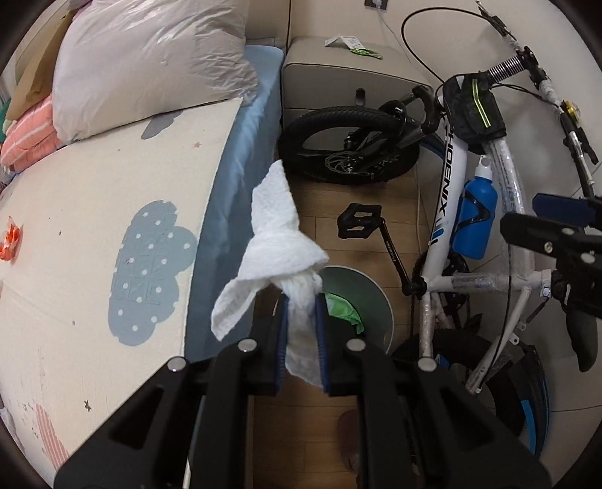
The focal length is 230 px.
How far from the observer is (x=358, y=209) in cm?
41.4

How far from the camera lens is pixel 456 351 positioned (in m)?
0.346

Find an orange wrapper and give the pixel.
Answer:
(9, 240)

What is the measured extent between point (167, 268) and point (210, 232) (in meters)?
0.059

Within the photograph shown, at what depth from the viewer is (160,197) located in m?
0.228

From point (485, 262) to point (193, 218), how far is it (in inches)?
24.84

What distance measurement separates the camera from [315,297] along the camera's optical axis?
117 millimetres

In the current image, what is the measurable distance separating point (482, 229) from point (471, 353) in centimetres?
23.5

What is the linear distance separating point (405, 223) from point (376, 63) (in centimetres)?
57.5

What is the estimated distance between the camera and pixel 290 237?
125mm

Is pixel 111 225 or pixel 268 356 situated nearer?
pixel 268 356

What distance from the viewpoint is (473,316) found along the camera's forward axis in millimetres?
438

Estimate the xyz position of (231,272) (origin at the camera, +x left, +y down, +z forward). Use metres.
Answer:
(0.084, 0.033, 0.264)

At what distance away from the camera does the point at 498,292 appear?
0.279m

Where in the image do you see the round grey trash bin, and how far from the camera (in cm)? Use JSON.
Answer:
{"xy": [380, 301], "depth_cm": 42.7}

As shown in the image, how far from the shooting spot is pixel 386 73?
0.463 metres

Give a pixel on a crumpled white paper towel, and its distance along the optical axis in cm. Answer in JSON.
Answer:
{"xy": [274, 240], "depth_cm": 12.4}

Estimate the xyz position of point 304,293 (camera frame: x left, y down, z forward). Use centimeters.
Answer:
(-0.1, 2.5, 11.7)

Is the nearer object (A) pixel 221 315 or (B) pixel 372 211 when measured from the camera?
(A) pixel 221 315

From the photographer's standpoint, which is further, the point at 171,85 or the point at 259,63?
the point at 259,63
